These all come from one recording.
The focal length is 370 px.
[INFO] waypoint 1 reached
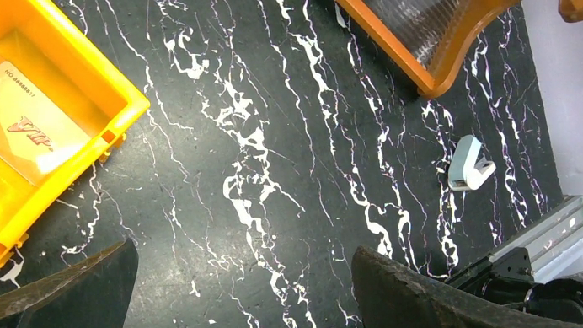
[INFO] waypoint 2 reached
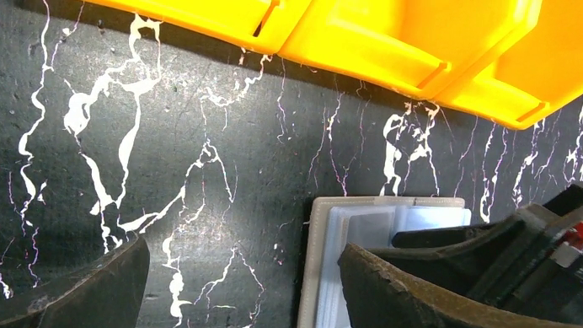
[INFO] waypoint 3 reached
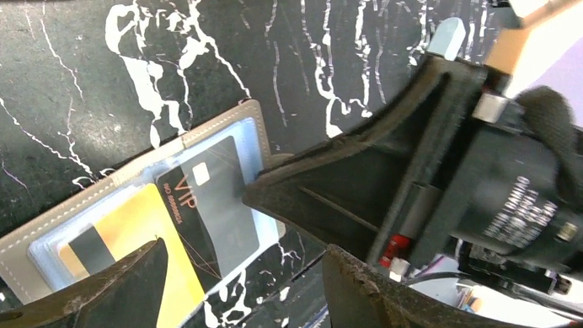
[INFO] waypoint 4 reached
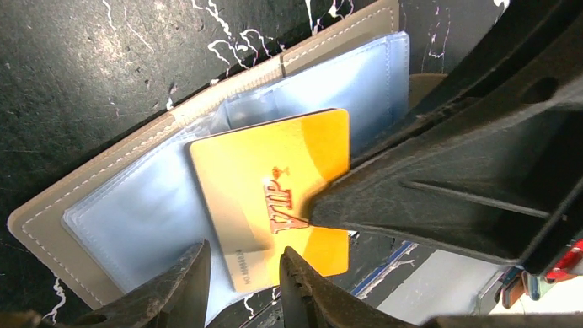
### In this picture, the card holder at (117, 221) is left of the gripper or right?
left

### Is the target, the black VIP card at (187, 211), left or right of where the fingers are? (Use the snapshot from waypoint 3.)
left

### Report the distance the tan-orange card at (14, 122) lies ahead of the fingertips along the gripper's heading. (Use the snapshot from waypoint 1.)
13.4 cm

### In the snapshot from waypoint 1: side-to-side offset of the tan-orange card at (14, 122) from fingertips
left: 16.8 cm

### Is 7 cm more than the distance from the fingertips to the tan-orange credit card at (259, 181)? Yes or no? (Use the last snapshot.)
yes

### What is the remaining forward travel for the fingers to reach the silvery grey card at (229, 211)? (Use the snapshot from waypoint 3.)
5.7 cm

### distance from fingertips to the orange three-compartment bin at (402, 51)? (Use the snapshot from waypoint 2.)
15.1 cm

